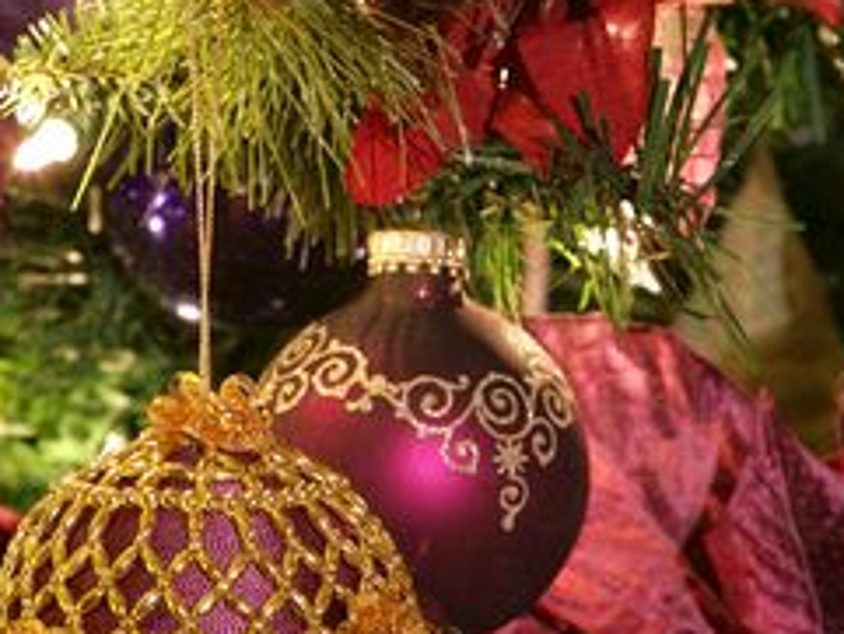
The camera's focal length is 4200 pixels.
(1) how far away is the matte purple bauble at (443, 432) from the camera in this shot
In centimeters, please.
Solution: 87.6 cm
(2) Give me the direct distance from the point at (635, 359) to the matte purple bauble at (443, 432). In centimeters, please.
Solution: 9.7 cm
(3) Looking at this photo, what's the depth of the point at (257, 43), in centimeters?
Solution: 87.0 cm
